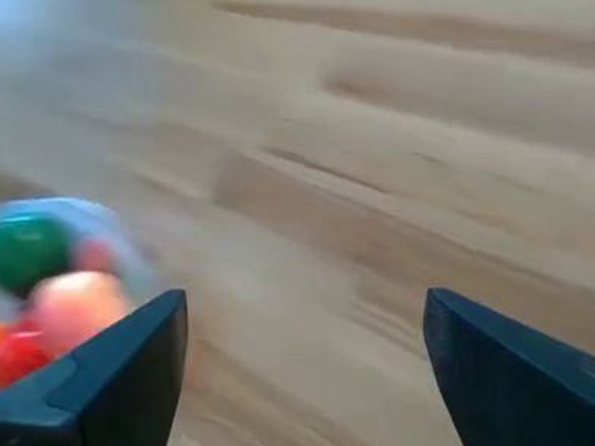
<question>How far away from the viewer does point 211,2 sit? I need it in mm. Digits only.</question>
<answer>383</answer>
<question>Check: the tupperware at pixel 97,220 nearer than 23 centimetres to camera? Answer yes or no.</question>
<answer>No.</answer>
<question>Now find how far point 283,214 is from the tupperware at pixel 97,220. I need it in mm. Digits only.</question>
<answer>130</answer>
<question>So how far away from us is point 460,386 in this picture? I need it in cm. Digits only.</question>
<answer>9.3</answer>
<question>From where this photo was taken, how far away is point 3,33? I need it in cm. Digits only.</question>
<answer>49.5</answer>
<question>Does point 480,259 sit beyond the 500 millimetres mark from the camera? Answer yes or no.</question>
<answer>No.</answer>
